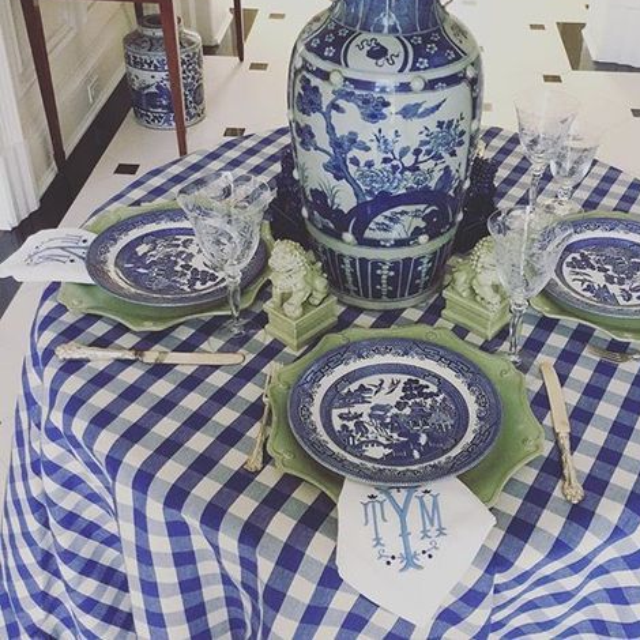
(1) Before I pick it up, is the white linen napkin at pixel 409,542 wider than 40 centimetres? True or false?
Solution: False
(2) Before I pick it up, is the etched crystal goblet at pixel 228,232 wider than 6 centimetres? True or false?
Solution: True
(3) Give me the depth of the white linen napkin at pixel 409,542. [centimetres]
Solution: 153 centimetres
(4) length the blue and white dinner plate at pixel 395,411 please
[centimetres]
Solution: 25 centimetres
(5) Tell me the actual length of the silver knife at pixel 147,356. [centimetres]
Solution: 23 centimetres
